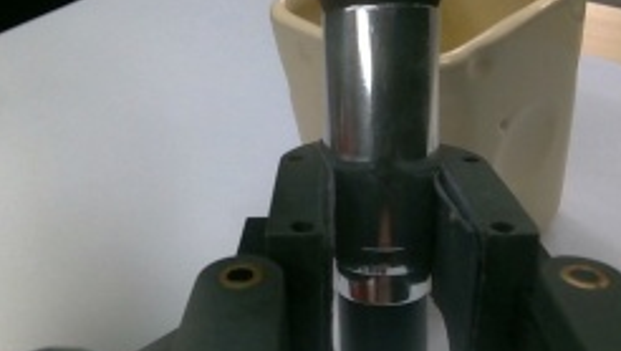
Operator: checking depth order, pixel (208, 157) or pixel (412, 185) nearer the camera?
A) pixel (208, 157)
B) pixel (412, 185)
Robot: B
Operator: From this vantage point, how far off is the brush seen at (379, 220)?
A) 12.4 centimeters
B) 19.4 centimeters
C) 7.9 centimeters
Robot: C
Operator: Is pixel (84, 183) less than 10 centimeters out from the lens?
A) Yes
B) No
Robot: B
Operator: Find out if pixel (379, 54) is farther than 3 centimeters from the camera
A) No
B) Yes
Robot: B
